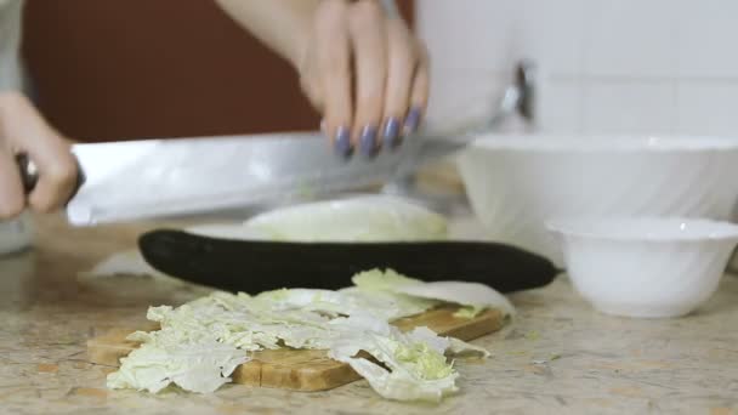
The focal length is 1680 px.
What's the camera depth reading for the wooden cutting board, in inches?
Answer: 34.3
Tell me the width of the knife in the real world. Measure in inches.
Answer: 1.8
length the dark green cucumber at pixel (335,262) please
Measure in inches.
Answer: 10.0
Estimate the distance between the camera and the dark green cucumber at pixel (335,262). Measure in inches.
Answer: 40.9
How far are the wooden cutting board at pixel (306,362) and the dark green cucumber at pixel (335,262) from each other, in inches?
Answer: 6.9
